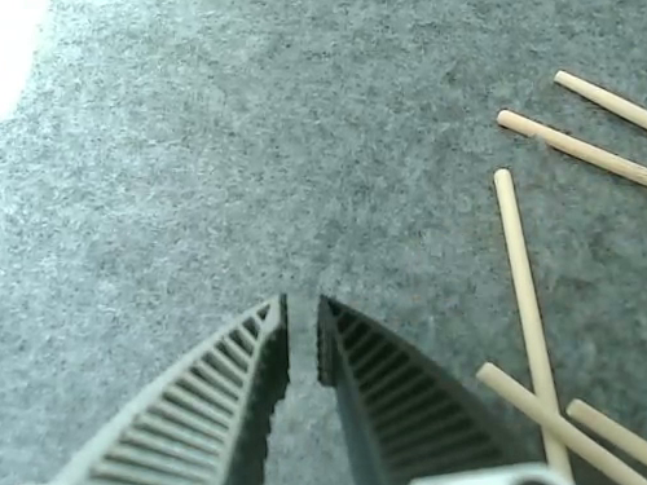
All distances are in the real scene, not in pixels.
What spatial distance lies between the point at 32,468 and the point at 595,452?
0.16m

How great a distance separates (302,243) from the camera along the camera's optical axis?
195 millimetres

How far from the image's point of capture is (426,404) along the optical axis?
0.10m

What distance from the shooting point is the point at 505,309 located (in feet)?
0.60

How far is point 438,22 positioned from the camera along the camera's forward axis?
0.23 metres

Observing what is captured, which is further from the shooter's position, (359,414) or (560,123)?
(560,123)

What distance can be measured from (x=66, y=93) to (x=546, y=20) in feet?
0.62

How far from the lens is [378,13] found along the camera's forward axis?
23.2 centimetres

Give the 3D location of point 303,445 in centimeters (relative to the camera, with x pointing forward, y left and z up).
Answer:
(17.1, 0.6, -5.8)

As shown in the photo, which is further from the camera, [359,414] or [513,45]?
[513,45]

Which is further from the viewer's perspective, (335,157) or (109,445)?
(335,157)

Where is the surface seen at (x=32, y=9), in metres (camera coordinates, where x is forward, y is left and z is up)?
(0.237, 0.118, 0.095)

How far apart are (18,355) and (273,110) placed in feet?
0.38

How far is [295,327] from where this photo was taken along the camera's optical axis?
18.4cm

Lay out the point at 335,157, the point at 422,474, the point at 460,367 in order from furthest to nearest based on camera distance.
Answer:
the point at 335,157 > the point at 460,367 > the point at 422,474

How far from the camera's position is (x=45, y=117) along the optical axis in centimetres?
21.8

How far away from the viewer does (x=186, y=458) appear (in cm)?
8.9

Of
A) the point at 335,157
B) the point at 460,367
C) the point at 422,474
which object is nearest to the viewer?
the point at 422,474

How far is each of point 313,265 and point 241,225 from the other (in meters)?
0.03

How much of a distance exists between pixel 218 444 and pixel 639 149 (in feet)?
0.60

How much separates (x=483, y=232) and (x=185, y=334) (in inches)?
4.01

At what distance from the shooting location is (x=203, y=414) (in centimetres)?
9.7

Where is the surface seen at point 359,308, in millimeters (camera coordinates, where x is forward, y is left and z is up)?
(186, -11, -21)
